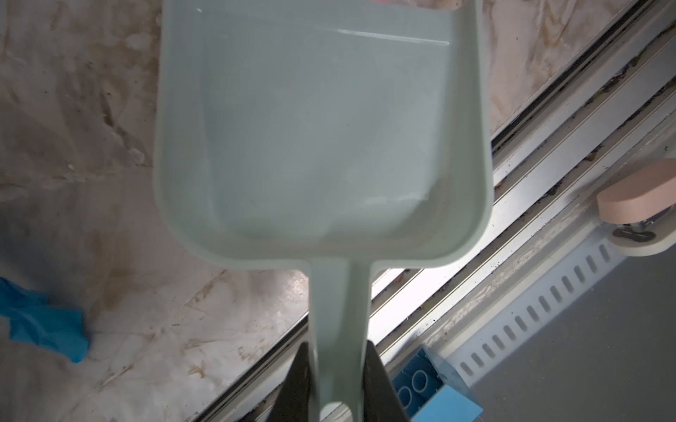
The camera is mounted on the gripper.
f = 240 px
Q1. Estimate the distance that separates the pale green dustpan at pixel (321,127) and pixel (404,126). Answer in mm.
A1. It comes to 37 millimeters.

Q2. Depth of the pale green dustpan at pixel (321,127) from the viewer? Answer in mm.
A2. That's 101 millimeters.

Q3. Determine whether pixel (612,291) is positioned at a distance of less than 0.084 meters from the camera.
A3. No

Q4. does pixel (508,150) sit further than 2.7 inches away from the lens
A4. Yes

